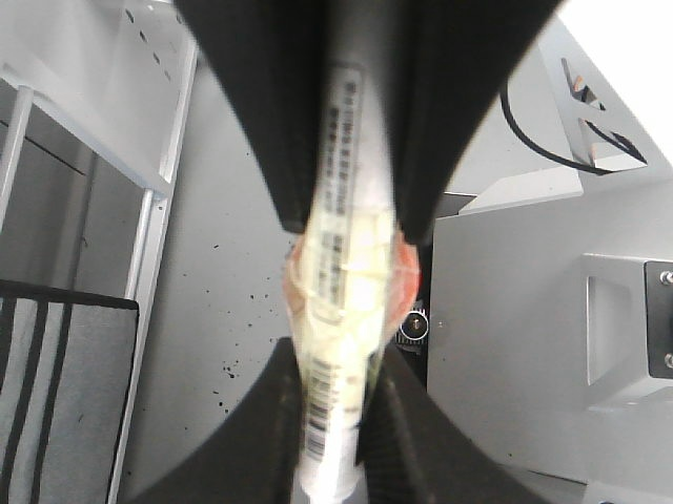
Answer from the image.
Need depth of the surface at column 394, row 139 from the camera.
73 mm
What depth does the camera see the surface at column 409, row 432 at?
78 mm
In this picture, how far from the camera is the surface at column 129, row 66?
531 mm
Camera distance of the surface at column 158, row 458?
979 mm
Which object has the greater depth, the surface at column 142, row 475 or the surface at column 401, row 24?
The surface at column 142, row 475
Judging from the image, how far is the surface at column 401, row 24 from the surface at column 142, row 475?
1092 mm
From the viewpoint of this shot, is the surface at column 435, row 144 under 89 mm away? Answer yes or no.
Yes
